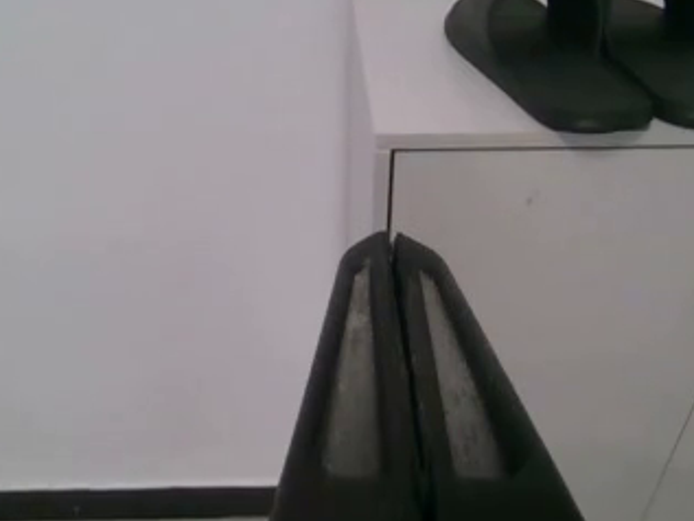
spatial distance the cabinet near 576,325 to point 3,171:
20in
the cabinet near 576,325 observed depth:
17in
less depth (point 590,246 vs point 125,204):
Point 590,246
